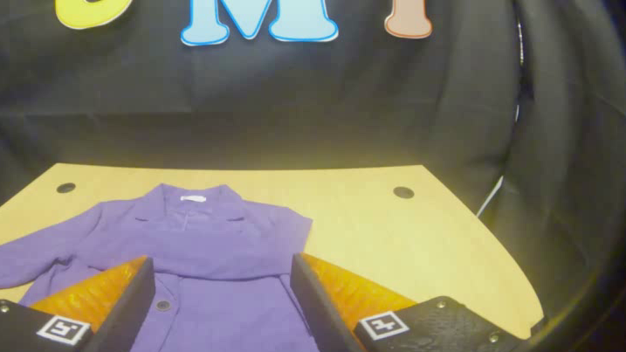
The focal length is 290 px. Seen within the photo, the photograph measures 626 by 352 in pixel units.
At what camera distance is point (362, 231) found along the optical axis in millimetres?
499

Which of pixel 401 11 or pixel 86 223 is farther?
pixel 401 11

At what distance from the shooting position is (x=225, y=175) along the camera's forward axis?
2.167 ft

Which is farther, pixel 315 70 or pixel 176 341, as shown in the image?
pixel 315 70

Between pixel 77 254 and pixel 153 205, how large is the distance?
187 mm

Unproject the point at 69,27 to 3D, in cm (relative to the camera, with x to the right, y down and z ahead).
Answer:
(-57.5, -41.7, 39.6)

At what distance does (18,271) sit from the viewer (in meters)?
0.22

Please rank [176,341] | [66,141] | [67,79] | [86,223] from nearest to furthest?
[176,341] < [86,223] < [67,79] < [66,141]

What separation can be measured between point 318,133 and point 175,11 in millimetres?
466

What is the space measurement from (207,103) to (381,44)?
0.45 meters

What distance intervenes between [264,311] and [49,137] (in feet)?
2.65

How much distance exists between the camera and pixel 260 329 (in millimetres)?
290

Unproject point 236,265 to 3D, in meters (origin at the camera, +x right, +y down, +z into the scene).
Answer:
(-0.099, 0.145, 0.368)

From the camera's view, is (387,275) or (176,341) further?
(387,275)

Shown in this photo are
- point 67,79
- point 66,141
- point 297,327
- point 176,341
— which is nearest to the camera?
point 176,341

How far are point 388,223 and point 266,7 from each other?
0.55m

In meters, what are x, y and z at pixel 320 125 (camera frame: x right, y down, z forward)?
(0.022, -0.135, 0.666)

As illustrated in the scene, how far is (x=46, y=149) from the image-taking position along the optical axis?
560 millimetres

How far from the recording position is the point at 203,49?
51.3 centimetres

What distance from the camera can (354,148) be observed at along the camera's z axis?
72.6cm

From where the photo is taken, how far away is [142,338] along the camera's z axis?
0.23 metres

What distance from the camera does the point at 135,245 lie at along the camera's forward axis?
361 millimetres

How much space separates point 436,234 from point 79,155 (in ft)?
3.06
